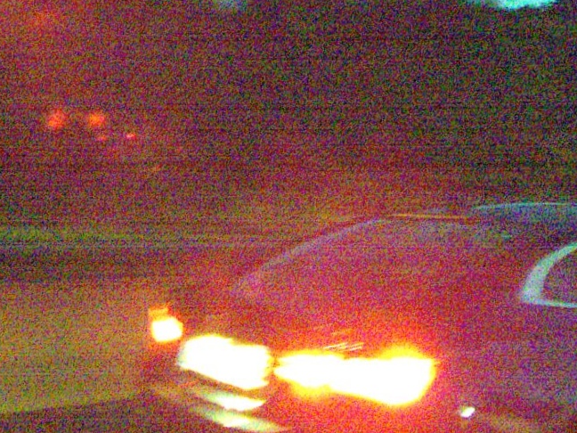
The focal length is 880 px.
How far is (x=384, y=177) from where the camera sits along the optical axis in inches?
1604

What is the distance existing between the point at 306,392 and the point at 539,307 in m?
1.08

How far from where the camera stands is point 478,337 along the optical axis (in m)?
3.01

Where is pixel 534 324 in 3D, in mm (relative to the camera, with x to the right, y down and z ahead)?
(812, 346, 3054)

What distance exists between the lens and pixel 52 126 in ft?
98.0

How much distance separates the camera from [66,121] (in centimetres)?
3055

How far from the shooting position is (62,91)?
119ft

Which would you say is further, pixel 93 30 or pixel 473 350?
pixel 93 30

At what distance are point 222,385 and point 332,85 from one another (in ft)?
155

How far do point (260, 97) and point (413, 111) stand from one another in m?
10.4

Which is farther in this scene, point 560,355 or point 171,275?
point 560,355

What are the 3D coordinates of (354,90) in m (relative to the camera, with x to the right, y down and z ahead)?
(3.57, -6.71, 49.22)

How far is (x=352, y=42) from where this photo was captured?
54189 millimetres

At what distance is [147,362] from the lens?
7.59ft

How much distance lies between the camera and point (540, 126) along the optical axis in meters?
55.7

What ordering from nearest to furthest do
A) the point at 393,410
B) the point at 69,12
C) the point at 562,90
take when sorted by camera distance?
the point at 393,410
the point at 69,12
the point at 562,90

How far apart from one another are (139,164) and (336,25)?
25776 mm

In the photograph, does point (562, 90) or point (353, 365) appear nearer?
point (353, 365)

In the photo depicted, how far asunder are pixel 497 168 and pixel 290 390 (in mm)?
44535

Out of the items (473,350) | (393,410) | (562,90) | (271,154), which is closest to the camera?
(393,410)

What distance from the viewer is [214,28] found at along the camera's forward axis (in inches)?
1890

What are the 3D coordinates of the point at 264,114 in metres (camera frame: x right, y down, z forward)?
(-1.21, -4.74, 42.53)

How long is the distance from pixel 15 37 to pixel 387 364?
3795cm
